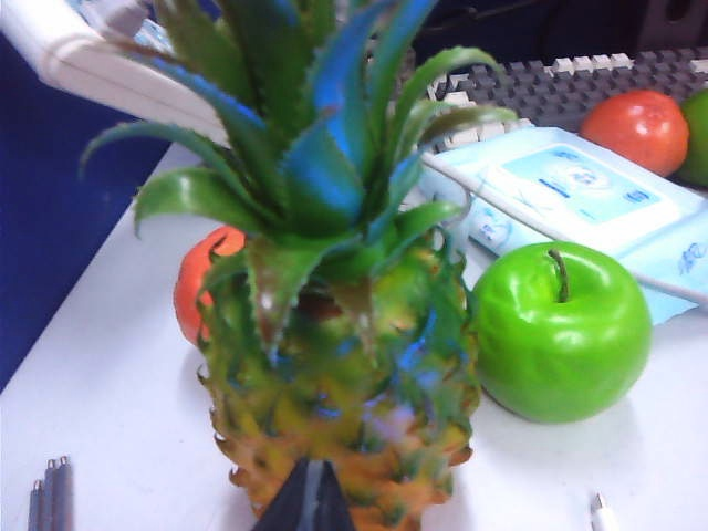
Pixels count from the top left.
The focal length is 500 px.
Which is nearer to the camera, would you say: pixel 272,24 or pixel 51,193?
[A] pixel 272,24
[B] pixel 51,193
[A]

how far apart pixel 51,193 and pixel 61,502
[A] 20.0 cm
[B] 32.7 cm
[A]

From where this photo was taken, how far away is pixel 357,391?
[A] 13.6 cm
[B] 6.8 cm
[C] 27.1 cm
[A]

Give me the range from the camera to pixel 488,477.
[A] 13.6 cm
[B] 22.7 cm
[B]

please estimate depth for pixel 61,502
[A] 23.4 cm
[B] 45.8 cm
[A]

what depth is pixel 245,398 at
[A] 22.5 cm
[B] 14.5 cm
[B]

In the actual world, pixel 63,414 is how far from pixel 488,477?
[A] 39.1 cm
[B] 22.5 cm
[B]

